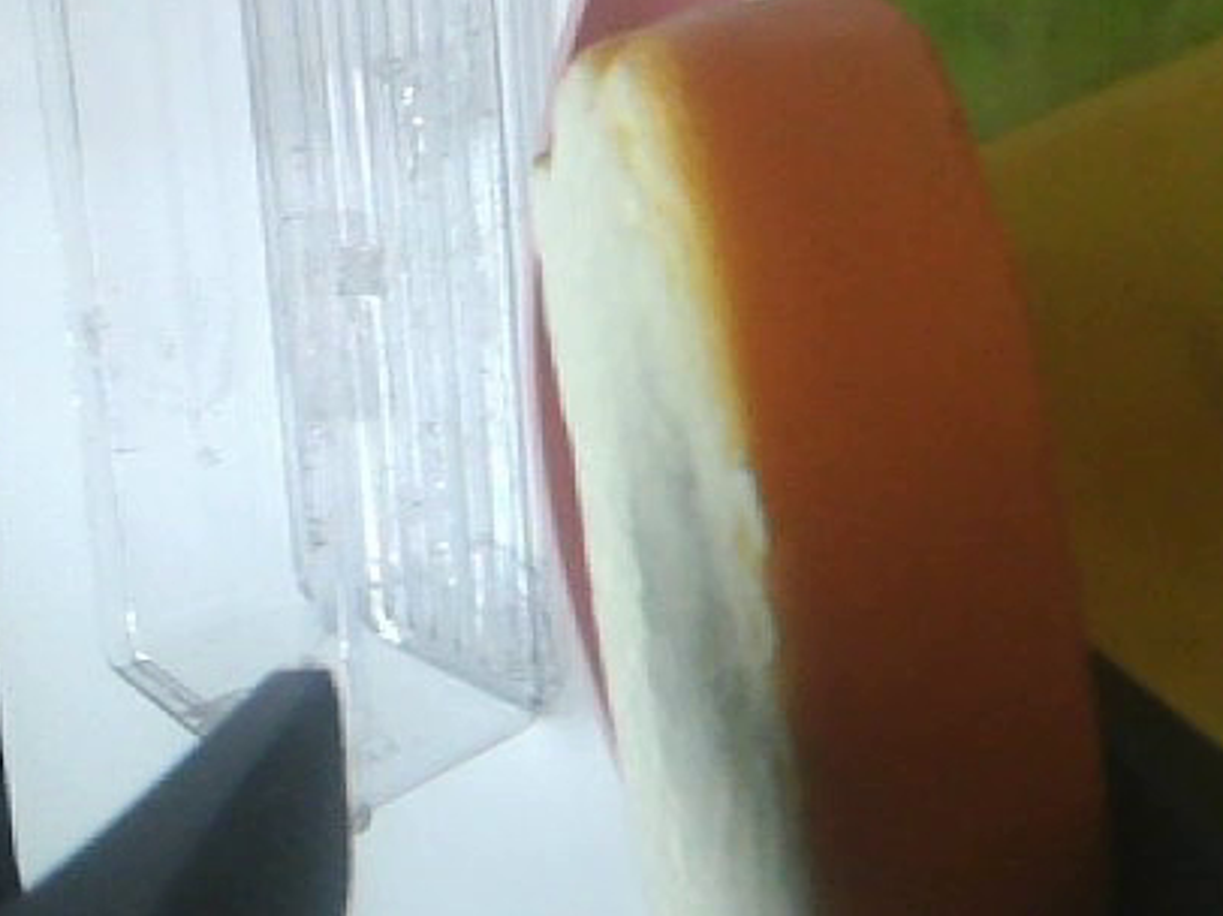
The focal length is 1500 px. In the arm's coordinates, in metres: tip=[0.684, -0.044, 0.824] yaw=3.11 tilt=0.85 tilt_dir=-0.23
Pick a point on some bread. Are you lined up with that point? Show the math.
Bread: at (853, 709)
Going straight down, the gripper lands at: (1204, 521)
Error right in the image ≈ 0.027 m (measured in the arm's xy plane; from this camera angle, the point appears left of the landing spot)
Error up in the image ≈ 0.016 m (measured in the arm's xy plane; from this camera angle, the point appears below the landing spot)
Image right, in the arm's axes = (cos(yaw), sin(yaw)) = (cos(3.11), sin(3.11)) = (-1.000, 0.032)
Image up, in the arm's axes = (-sin(yaw), cos(yaw)) = (-0.032, -1.000)
Move = error right × image right + error up × image up = 0.027 × (-1.000, 0.032) + 0.016 × (-0.032, -1.000) = (-0.028, -0.015) m
Goal = tip + move = (0.684, -0.044) + (-0.028, -0.015) = (0.656, -0.059) m
Distance to move = √((-0.028)² + (-0.015)²) = 0.032 m
Lined up (within 0.02 m)? 0.032 ≥ 0.02, so no
